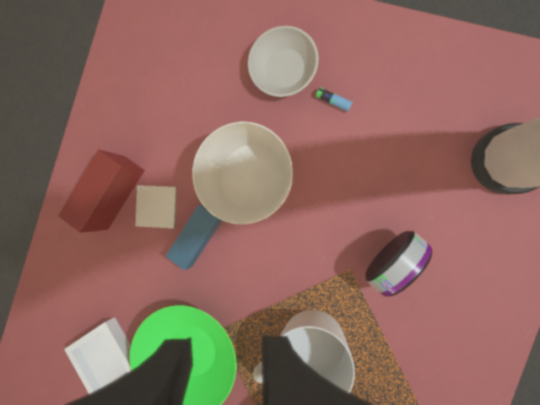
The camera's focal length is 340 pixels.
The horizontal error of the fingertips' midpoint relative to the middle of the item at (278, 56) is 24 centimetres.
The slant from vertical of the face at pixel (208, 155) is 9 deg.
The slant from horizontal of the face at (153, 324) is 44 deg.
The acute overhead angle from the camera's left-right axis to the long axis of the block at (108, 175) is 56 deg.
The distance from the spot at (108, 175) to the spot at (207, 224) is 15 centimetres.
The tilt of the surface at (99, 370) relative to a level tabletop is 0 deg.
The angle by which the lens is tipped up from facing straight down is 9 deg.
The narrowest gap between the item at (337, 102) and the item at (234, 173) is 9 centimetres.
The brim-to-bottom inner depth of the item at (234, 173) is 7 centimetres.
